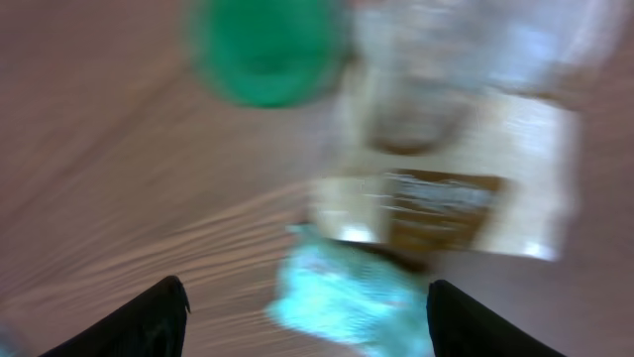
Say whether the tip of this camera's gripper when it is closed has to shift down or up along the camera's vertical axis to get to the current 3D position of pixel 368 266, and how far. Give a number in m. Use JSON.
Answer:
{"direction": "down", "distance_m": 0.027}

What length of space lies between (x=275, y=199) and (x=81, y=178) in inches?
7.20

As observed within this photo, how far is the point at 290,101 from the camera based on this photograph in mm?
145

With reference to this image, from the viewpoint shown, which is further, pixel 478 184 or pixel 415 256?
pixel 415 256

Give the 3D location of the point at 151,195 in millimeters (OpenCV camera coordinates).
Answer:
(-139, 16, 272)

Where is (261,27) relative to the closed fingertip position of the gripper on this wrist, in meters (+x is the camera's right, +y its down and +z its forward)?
(-0.023, -0.100, 0.044)

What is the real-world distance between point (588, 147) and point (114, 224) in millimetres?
365

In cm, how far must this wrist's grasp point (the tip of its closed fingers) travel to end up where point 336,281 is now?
13.9

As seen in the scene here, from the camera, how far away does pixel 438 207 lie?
0.679ft

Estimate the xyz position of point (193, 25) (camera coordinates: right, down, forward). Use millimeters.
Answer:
(-87, -110, 232)

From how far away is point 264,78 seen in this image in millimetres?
144

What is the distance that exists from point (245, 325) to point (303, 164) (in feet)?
0.511

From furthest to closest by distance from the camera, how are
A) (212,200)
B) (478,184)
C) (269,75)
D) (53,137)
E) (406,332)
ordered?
(53,137)
(212,200)
(406,332)
(478,184)
(269,75)

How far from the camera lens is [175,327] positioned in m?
0.088

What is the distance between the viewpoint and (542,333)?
0.736 feet

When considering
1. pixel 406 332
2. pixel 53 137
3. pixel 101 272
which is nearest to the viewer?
pixel 406 332

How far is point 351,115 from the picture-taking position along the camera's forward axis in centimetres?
22.1

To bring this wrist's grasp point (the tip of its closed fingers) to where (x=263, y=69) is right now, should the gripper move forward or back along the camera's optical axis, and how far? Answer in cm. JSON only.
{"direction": "forward", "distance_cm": 4.8}

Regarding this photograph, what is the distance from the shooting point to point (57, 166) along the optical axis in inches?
11.33

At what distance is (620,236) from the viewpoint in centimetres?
20.0

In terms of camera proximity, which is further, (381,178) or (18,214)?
(18,214)

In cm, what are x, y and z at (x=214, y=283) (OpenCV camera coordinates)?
(-8.6, 9.2, 27.8)

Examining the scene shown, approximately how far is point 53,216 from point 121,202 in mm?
82

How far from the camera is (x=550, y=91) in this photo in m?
0.182

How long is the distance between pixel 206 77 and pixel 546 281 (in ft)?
0.915

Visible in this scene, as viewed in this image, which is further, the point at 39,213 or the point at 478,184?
the point at 39,213

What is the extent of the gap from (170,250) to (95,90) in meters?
0.147
